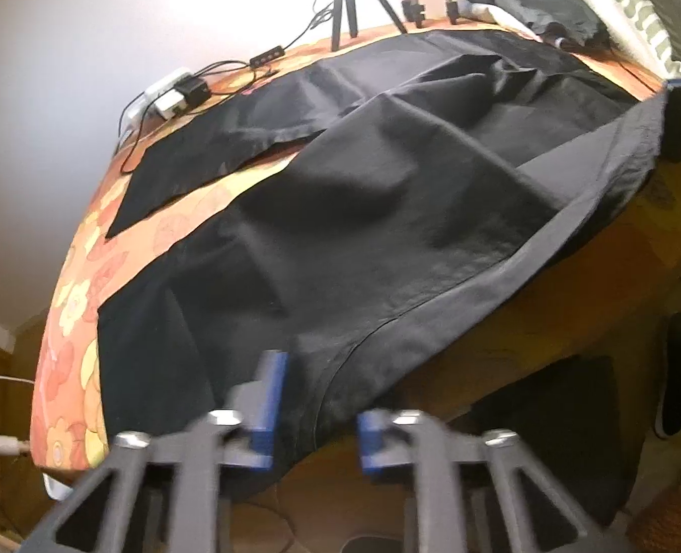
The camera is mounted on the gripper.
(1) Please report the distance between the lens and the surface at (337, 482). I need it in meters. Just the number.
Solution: 0.37
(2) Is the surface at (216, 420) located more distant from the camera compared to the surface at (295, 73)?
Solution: no
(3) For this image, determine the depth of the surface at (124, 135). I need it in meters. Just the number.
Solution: 0.48
